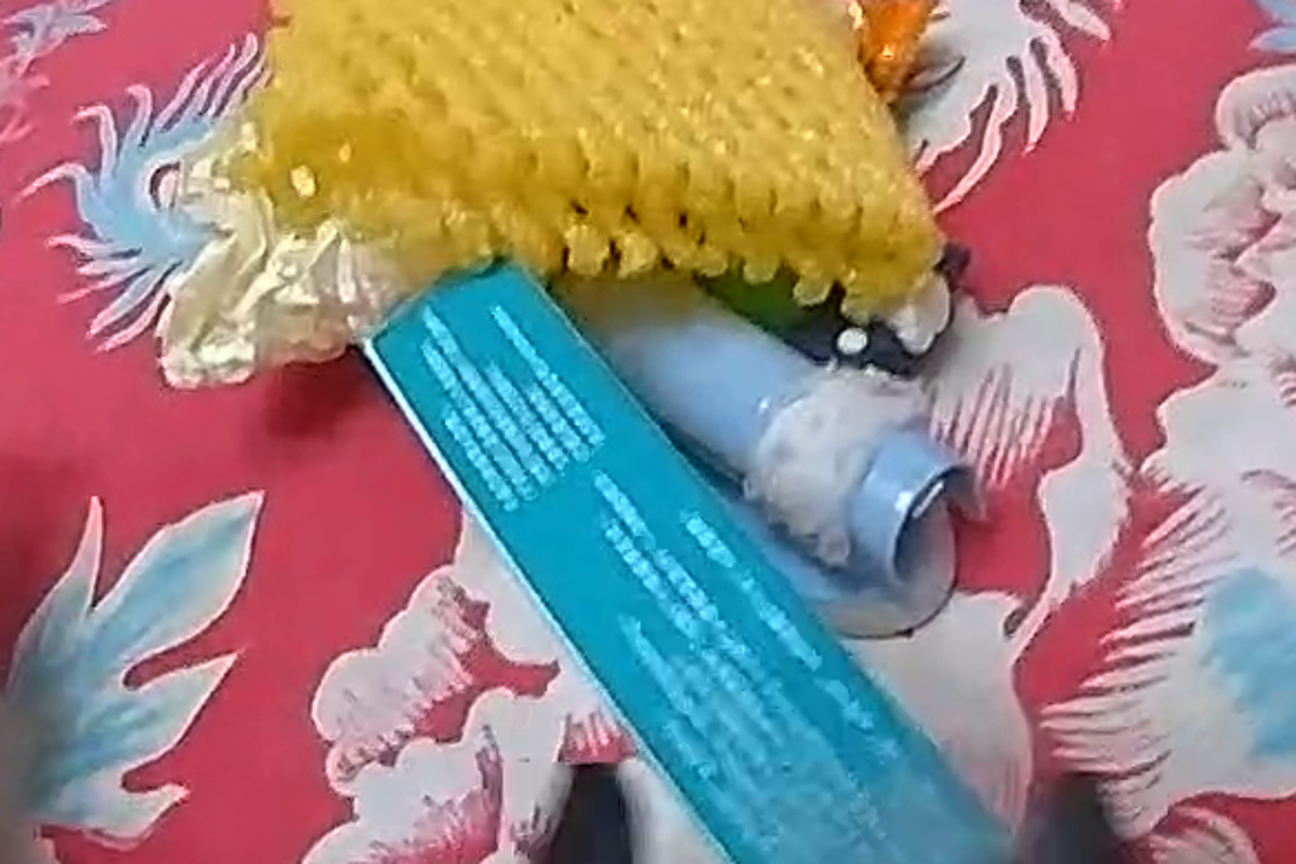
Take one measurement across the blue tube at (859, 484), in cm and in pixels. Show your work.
Real size ≈ 4.8 cm
Edge pixels: (696, 301), (952, 589)
Apparent size = √((952 - 696)² + (589 - 301)²) = 385 px
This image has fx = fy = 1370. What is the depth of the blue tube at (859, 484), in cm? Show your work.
Distance = focal length · real size / apparent size = 1370 · 4.8 / 385 = 17.1 cm
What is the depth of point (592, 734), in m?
0.168
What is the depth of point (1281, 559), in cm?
16.6
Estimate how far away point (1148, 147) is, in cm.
21.1
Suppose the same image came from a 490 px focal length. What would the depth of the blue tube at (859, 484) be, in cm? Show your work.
Distance = focal length · real size / apparent size = 490 · 4.8 / 385 = 6.1 cm
